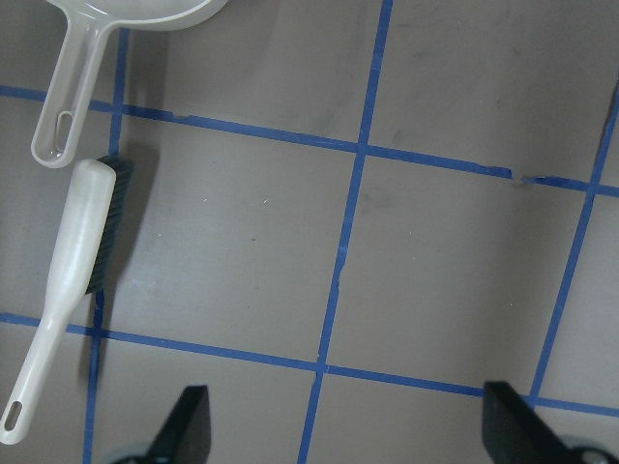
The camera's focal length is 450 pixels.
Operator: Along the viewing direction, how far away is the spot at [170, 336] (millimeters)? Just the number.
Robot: 487
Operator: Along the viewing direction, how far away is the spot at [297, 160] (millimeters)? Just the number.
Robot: 453
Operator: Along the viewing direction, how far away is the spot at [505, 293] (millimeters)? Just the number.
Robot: 477
